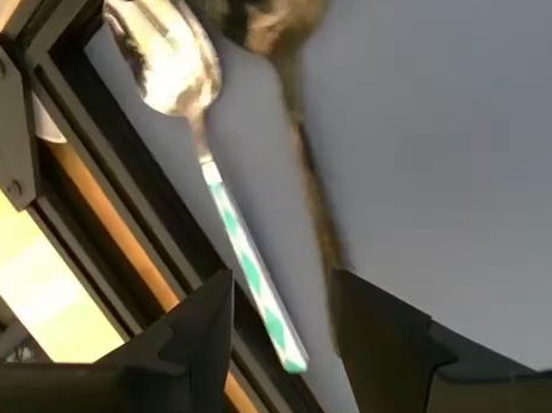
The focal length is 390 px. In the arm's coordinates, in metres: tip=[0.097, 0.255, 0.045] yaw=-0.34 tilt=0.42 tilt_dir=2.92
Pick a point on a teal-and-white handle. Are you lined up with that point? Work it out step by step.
Teal-and-white handle: pixel (218, 204)
Going straight down, the gripper lands at: (323, 221)
Error right in the picture ≈ -0.041 m
Error up in the picture ≈ 0.003 m
Picture right, in the arm's axes = (cos(yaw), sin(yaw)) = (cos(-0.34), sin(-0.34)) = (0.943, -0.333)
Picture up, in the arm's axes = (-sin(yaw), cos(yaw)) = (0.333, 0.943)
Move = error right × picture right + error up × picture up = -0.041 × (0.943, -0.333) + 0.003 × (0.333, 0.943) = (-0.038, 0.016) m
Target = tip + move = (0.097, 0.255) + (-0.038, 0.016) = (0.059, 0.271) m
Length of the move = √((-0.038)² + 0.016²) = 0.041 m
Lined up (within 0.02 m)? 0.041 ≥ 0.02, so no
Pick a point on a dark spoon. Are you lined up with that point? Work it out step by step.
Dark spoon: pixel (316, 204)
Going straight down, the gripper lands at: (323, 221)
Error right in the picture ≈ -0.003 m
Error up in the picture ≈ 0.006 m
Picture right, in the arm's axes = (cos(yaw), sin(yaw)) = (cos(-0.34), sin(-0.34)) = (0.943, -0.333)
Picture up, in the arm's axes = (-sin(yaw), cos(yaw)) = (0.333, 0.943)
Move = error right × picture right + error up × picture up = -0.003 × (0.943, -0.333) + 0.006 × (0.333, 0.943) = (-0.001, 0.007) m
Target = tip + move = (0.097, 0.255) + (-0.001, 0.007) = (0.096, 0.262) m
Length of the move = √((-0.001)² + 0.007²) = 0.007 m
Lined up (within 0.02 m)? 0.007 < 0.02, so yes
